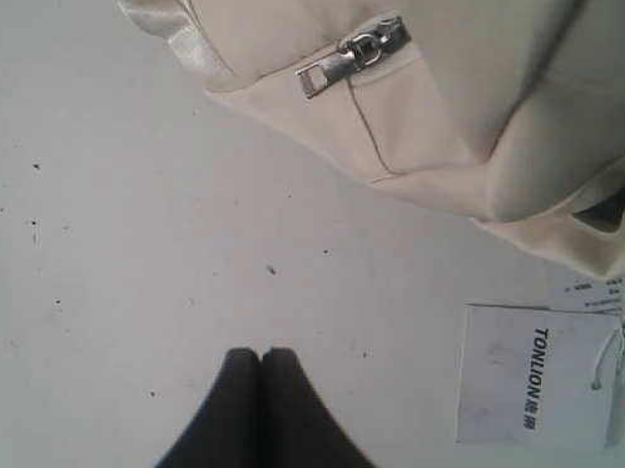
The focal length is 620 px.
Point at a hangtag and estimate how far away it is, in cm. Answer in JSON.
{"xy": [526, 396], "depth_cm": 29.3}
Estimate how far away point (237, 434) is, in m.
0.09
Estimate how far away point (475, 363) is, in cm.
29.3
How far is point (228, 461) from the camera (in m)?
0.08
